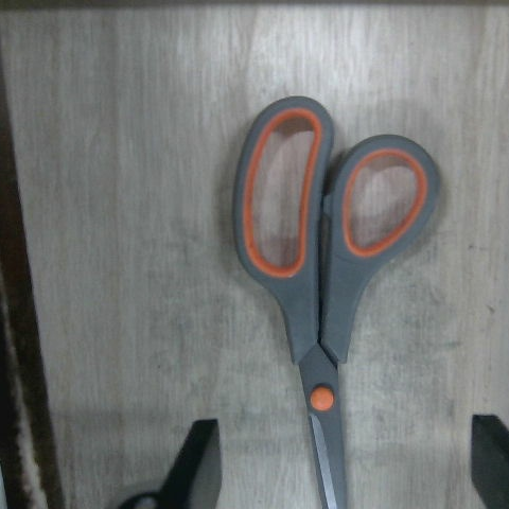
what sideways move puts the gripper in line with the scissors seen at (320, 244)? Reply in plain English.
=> The left-right offset of the scissors seen at (320, 244) with respect to the end effector is 0.6 cm to the left.
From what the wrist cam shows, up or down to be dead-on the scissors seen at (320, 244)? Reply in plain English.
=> To point right at the scissors seen at (320, 244), the image-frame shift for the gripper is up.
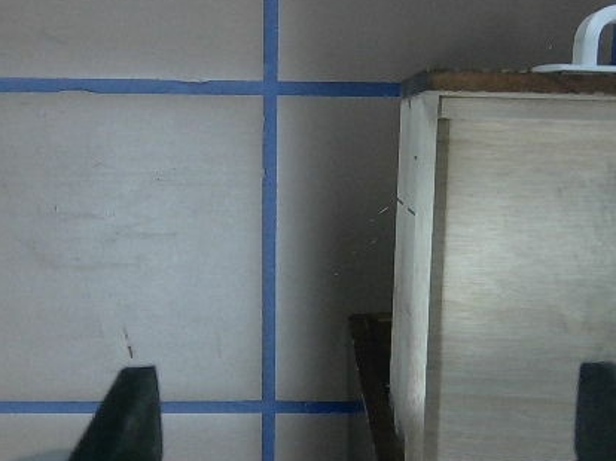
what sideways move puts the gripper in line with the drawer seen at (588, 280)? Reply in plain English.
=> The left-right offset of the drawer seen at (588, 280) with respect to the end effector is 13.0 cm to the right.
